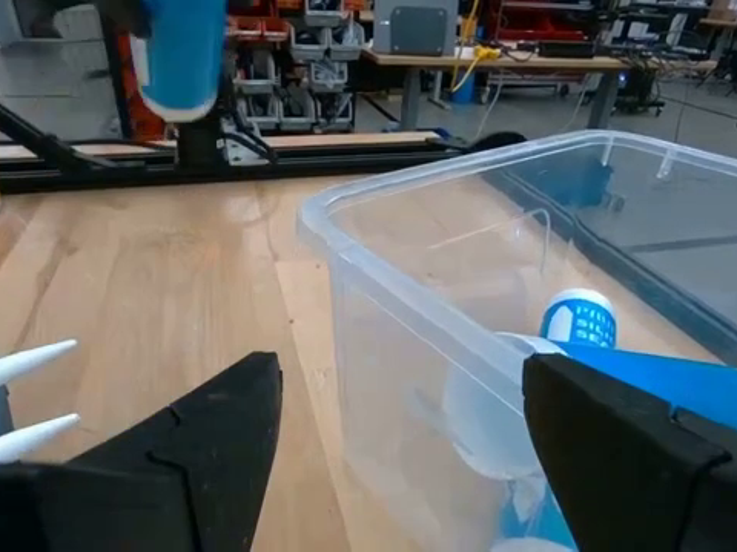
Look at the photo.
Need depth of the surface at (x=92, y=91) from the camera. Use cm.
Around 262.6 centimetres.
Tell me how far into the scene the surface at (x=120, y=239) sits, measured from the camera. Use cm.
Around 47.7 centimetres.
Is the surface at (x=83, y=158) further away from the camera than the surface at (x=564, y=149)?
Yes.
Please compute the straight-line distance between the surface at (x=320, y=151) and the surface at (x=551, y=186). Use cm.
Around 42.9 centimetres.
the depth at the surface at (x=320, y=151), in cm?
Around 69.1 centimetres.
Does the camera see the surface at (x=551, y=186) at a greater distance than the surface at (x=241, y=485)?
Yes.
